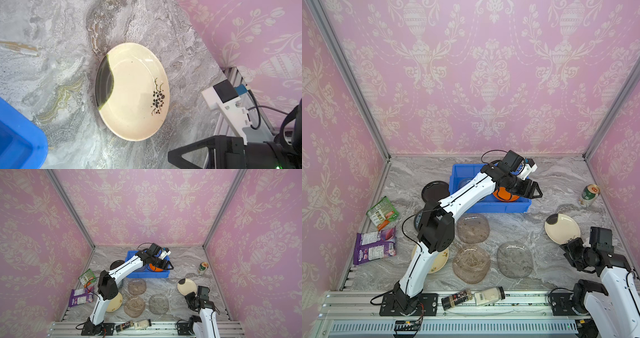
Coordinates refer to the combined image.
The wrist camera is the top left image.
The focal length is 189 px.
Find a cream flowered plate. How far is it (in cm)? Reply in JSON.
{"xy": [136, 91], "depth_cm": 33.1}
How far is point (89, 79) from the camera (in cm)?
28.7
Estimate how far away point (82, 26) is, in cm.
29.2
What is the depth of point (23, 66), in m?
0.24
